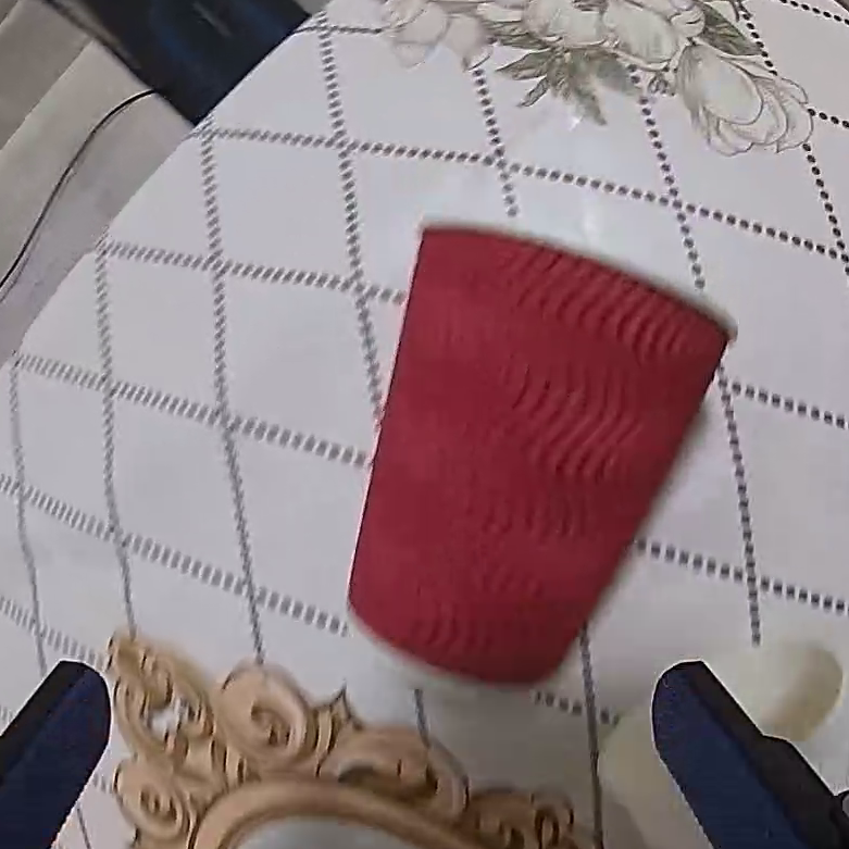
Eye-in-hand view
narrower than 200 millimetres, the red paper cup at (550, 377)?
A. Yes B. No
A
